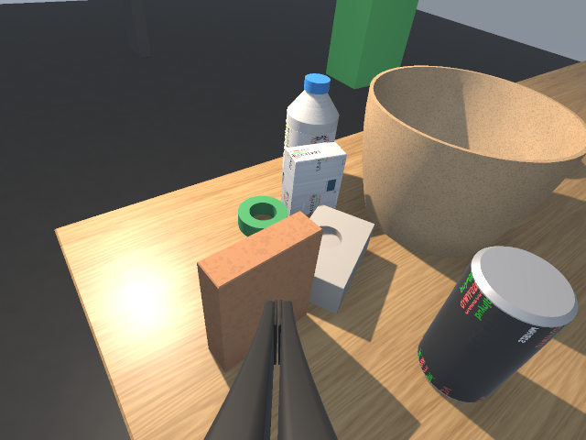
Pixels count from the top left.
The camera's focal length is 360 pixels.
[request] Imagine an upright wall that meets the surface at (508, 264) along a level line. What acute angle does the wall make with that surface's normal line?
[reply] About 0°.
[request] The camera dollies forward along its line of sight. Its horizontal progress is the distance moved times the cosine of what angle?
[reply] About 42°.
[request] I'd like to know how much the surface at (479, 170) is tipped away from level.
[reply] About 87°.
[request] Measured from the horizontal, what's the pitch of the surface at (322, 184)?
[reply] About 90°.
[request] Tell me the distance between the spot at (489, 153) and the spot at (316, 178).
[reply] About 24.7cm.
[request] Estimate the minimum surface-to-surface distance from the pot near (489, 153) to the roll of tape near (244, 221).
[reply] About 9.9cm.
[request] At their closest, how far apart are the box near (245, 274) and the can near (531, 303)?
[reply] About 10.4cm.
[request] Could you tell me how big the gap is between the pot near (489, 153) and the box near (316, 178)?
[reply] About 2.0cm.
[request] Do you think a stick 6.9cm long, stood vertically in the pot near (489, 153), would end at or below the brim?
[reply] Yes.
